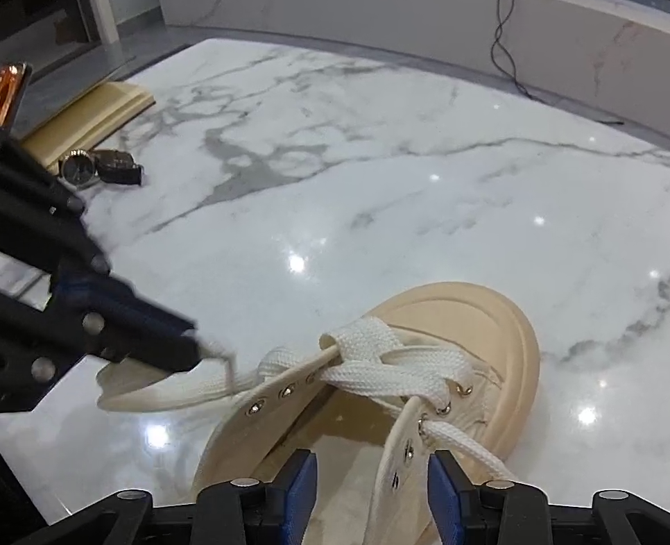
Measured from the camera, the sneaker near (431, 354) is 20.1 cm away.
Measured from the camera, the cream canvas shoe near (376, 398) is 19.1 cm away.
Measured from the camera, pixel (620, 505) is 7.7 cm away.
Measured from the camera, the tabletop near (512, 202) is 39.1 cm away.
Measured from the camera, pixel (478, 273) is 34.0 cm away.
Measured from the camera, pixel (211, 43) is 77.2 cm away.
